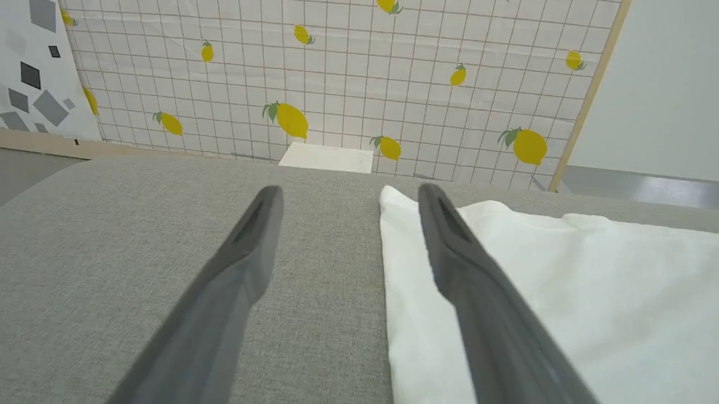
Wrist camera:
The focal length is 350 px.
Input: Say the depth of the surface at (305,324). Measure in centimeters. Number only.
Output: 22.7
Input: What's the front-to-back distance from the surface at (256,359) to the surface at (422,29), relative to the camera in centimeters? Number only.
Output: 53.3
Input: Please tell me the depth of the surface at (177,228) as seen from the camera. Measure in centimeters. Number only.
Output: 29.4
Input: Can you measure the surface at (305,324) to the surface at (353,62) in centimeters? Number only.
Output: 69.3
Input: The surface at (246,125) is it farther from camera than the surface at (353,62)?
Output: yes
